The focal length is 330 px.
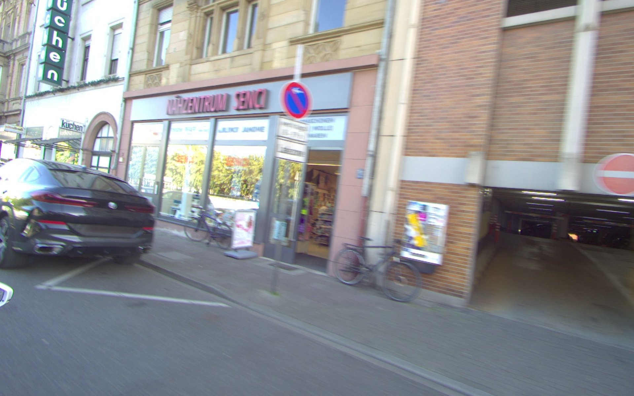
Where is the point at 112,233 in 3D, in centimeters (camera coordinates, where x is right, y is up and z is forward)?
(-322, -40, 508)

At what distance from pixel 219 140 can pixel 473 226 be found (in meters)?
7.12

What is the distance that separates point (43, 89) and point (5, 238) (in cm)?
1745

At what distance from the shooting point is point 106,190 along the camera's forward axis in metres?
5.42

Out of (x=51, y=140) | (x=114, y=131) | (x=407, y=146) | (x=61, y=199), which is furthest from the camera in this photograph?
(x=51, y=140)

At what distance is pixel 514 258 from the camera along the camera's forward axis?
1013 centimetres

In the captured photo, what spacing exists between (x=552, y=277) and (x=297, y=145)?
7442 millimetres

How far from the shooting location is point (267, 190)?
8287mm

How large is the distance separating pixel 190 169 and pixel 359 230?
648 cm

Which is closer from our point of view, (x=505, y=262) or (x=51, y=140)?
(x=505, y=262)

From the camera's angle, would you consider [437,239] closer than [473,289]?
Yes

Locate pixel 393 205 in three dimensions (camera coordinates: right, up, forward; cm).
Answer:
(149, 3, 647)

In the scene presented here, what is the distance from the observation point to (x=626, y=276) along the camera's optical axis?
8.91m

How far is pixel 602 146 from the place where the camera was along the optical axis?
497 cm

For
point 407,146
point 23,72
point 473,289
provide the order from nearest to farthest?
point 407,146
point 473,289
point 23,72

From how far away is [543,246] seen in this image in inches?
502

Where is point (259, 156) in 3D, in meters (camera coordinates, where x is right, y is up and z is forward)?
(-2.41, 1.95, 13.23)

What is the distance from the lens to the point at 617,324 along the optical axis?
18.5 ft

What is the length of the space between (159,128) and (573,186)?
11.8m

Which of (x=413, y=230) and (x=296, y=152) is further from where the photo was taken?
(x=413, y=230)

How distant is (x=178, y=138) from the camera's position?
10.7 meters

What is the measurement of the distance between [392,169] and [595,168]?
3157 millimetres

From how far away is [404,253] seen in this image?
607 cm
